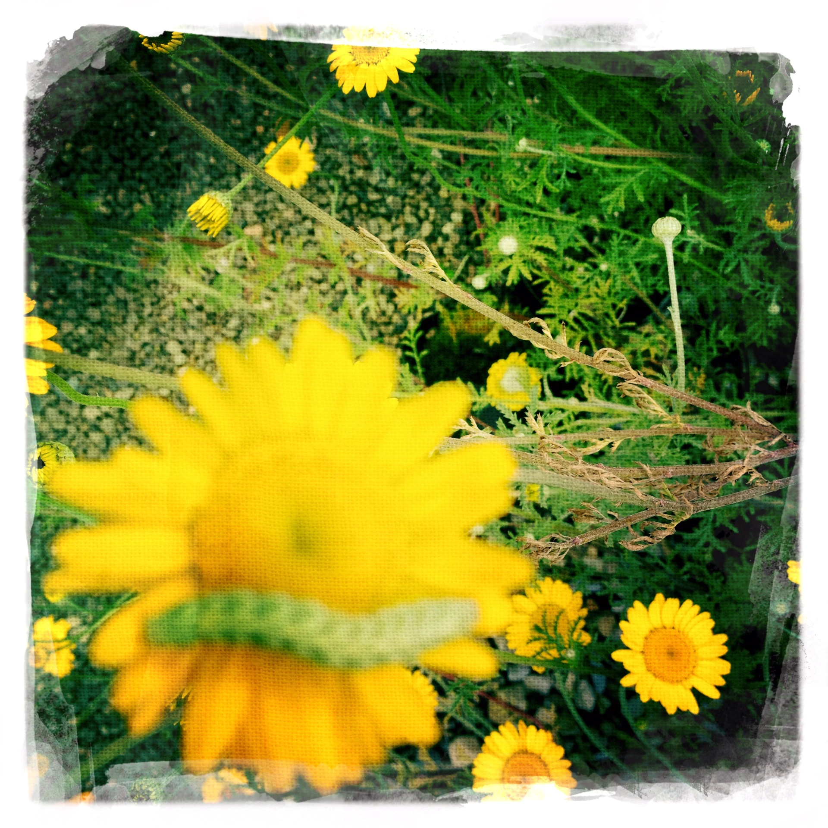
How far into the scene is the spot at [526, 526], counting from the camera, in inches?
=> 7.1 inches.
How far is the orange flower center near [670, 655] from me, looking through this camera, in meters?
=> 0.184 meters.
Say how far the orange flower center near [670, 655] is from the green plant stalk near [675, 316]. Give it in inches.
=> 3.8 inches.
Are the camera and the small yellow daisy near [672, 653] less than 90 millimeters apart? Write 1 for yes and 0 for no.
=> 0
